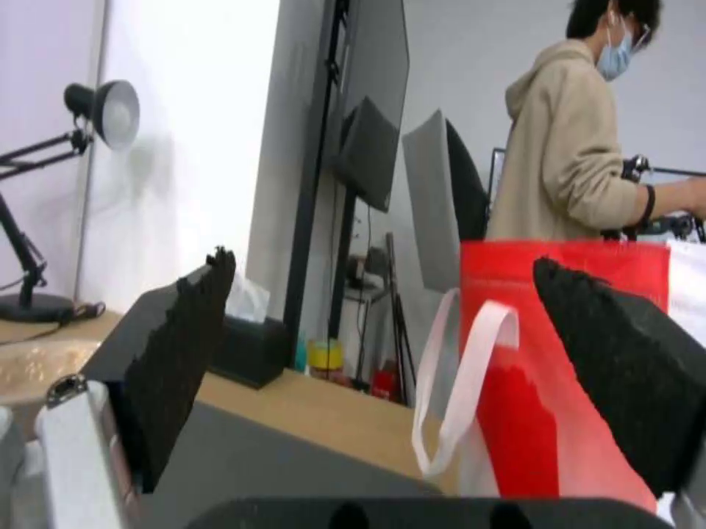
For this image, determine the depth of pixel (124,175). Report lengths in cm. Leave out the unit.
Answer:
109.2
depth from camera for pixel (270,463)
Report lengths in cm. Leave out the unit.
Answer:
53.7
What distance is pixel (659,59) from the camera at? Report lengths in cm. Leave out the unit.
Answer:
261.6
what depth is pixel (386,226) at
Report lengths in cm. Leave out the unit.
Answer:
326.9
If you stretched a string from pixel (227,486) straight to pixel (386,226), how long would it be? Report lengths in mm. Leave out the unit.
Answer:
2874
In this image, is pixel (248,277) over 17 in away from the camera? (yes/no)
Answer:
yes
